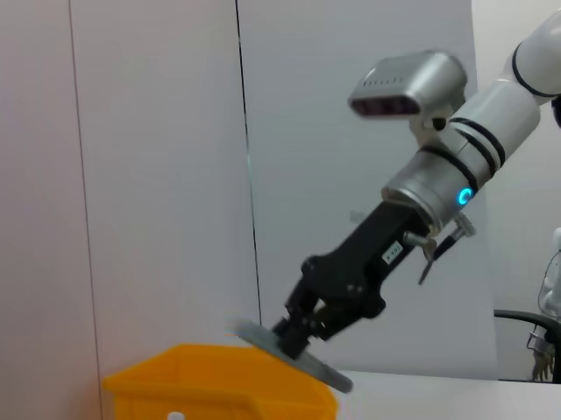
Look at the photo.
[request] From where the camera stands, is the surface at [333, 151] or the surface at [96, 343] closer? Answer in a sentence.
[reply] The nearer to the camera, of the surface at [333, 151] and the surface at [96, 343], is the surface at [96, 343].
[request] Measure how far the surface at [96, 343] and the surface at [333, 151] are from each other. Report lengths in metres. Answer in a sentence.
[reply] Going straight from the surface at [96, 343] to the surface at [333, 151] covers 0.511 m.
[request] How far would I have to move to get from the surface at [382, 132] to the surface at [171, 135] in a straight line? Report lengths in metres. Answer in a sentence.
[reply] Measured point to point, the surface at [382, 132] and the surface at [171, 135] are 0.356 m apart.
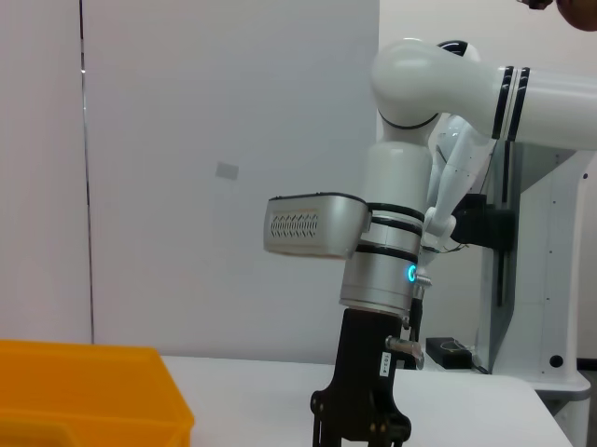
[request] From where the camera stands, is the surface at [517, 295] or the surface at [174, 159] closer? Answer in a sentence.
[reply] The nearer to the camera, of the surface at [517, 295] and the surface at [174, 159], is the surface at [174, 159].
[request] Measure how far the surface at [569, 191] and the surface at [472, 223] are from each other. Report lengths in metres. Answer in a sentence.
[reply] Going straight from the surface at [569, 191] to the surface at [472, 223] covers 0.324 m.
[request] How far would I have to move to get from the surface at [205, 186] to the surface at [174, 159] in a straight line? Report lengths in metres. Answer in a sentence.
[reply] Measured point to point, the surface at [205, 186] and the surface at [174, 159] are 0.057 m apart.
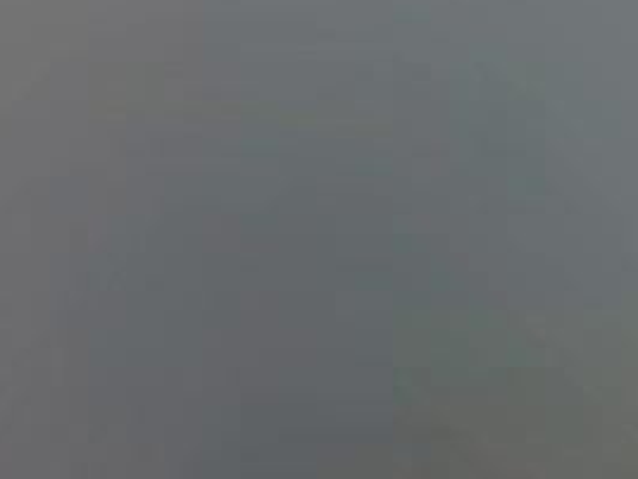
[request] From where the camera stands, is the surface at [520, 208] or the surface at [63, 22] closer? Answer in a sentence.
[reply] The nearer to the camera, of the surface at [520, 208] and the surface at [63, 22], is the surface at [63, 22].
[request] Measure how far the surface at [591, 106] and the surface at [415, 139] are from each other. Report lengths in metres. Answer in a sentence.
[reply] Going straight from the surface at [591, 106] to the surface at [415, 139] covers 0.057 m.
[request] How far would I have to move to get from the surface at [520, 208] to the surface at [558, 239] in a straight line? Report lengths in metres. Answer in a sentence.
[reply] Measured point to point, the surface at [520, 208] and the surface at [558, 239] are 0.016 m apart.
